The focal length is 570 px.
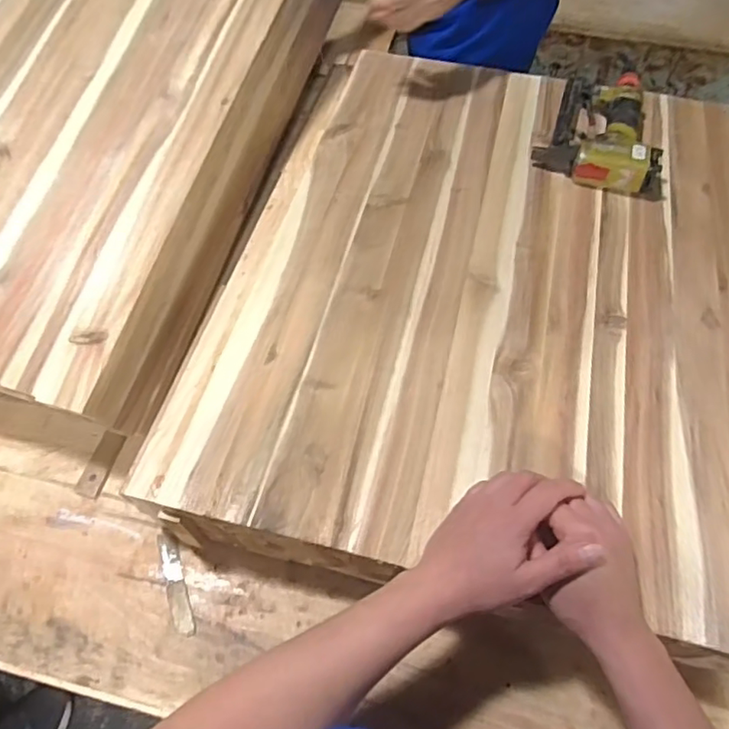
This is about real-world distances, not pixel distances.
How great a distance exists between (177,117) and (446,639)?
24.30 inches

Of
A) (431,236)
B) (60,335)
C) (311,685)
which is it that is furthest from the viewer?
(431,236)

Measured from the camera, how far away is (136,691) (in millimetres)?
527

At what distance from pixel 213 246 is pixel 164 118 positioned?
147 millimetres

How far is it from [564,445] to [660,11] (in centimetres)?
146.0

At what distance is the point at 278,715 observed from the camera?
362 mm

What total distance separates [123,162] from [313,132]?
0.829 ft

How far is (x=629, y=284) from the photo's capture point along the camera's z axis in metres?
0.607

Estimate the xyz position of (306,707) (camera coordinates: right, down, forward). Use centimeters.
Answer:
(-3.7, 22.1, 36.9)

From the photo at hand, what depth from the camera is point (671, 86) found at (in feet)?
5.098

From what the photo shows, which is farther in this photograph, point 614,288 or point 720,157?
point 720,157

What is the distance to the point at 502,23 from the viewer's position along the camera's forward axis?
37.90 inches

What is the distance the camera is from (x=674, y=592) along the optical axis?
450mm

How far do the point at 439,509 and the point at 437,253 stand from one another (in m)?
0.289

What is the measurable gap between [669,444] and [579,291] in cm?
18.4

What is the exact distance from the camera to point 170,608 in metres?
0.559

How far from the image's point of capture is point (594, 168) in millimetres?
650

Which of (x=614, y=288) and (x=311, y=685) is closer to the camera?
(x=311, y=685)

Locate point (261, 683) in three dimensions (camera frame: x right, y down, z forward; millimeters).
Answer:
(-67, 207, 372)

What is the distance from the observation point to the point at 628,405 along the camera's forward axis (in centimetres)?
53.5

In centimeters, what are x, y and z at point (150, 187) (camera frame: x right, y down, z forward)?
(-22.5, -18.7, 61.0)

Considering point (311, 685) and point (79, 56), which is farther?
point (79, 56)

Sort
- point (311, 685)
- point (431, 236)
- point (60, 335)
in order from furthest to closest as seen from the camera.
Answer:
point (431, 236), point (60, 335), point (311, 685)
